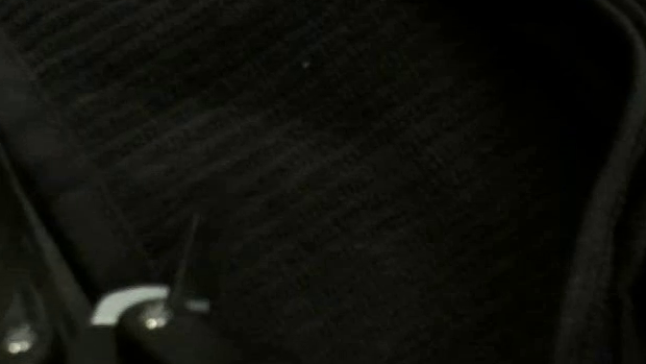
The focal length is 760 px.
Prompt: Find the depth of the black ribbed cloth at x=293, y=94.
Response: ~18.6 cm

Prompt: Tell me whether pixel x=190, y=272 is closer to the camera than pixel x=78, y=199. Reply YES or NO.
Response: YES

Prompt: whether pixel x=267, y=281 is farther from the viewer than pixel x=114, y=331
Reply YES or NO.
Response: YES

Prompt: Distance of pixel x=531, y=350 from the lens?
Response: ~17.1 cm

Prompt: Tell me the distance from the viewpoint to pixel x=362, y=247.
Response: ~17.7 cm

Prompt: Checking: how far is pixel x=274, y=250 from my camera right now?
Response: ~17.6 cm

